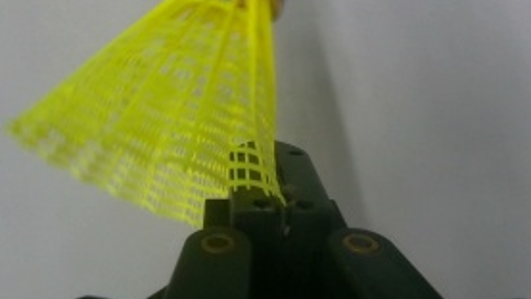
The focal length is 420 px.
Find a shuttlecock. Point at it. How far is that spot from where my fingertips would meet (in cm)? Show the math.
Where the fingertips would meet: pixel (256, 179), depth ~ 11.2 cm
Shuttlecock: pixel (192, 106), depth ~ 8.3 cm
Forward = object depth - fingertip depth = 8.3 - 11.2 = -2.9 cm
Right of the fingertips ~ -1.5 cm
Down from the fingertips ~ -1.6 cm
Total distance = sqrt(forward**2 + right**2 + down**2) = sqrt((-2.9)**2 + (-1.5)**2 + (-1.6)**2) = 3.6 cm
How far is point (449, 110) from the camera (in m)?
0.149
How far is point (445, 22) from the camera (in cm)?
15.1
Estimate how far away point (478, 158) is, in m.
0.146
